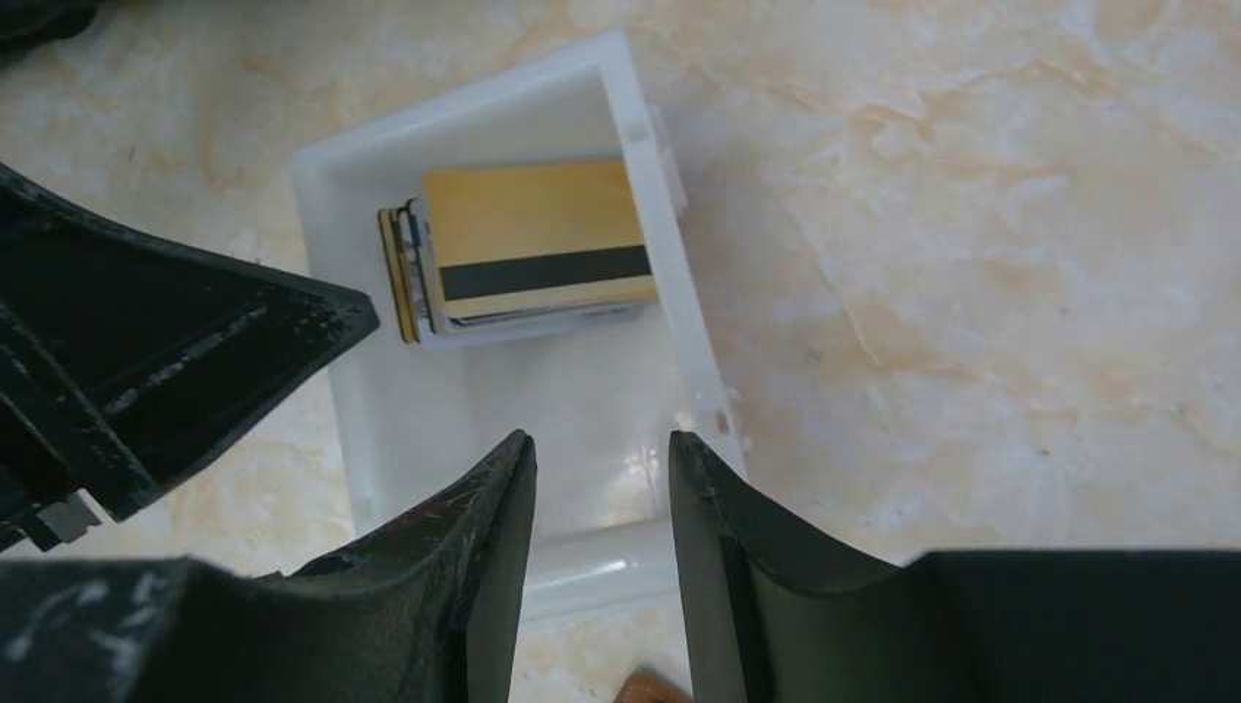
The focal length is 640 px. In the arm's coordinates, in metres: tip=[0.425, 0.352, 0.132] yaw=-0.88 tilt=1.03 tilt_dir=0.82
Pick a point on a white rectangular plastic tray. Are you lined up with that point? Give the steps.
White rectangular plastic tray: at (605, 387)
Spot straight below the gripper: (664, 447)
Gap right in the image ≈ -0.025 m
Gap up in the image ≈ 0.025 m
Image right, in the arm's axes = (cos(yaw), sin(yaw)) = (cos(-0.88), sin(-0.88)) = (0.637, -0.771)
Image up, in the arm's axes = (-sin(yaw), cos(yaw)) = (0.771, 0.637)
Move = gap right · image right + gap up · image up = -0.025 · (0.637, -0.771) + 0.025 · (0.771, 0.637) = (0.003, 0.035) m
Goal = tip + move = (0.425, 0.352) + (0.003, 0.035) = (0.428, 0.387) m
Distance to move = √(0.003² + 0.035²) = 0.035 m
Lined up (within 0.02 m)? 0.035 ≥ 0.02, so no
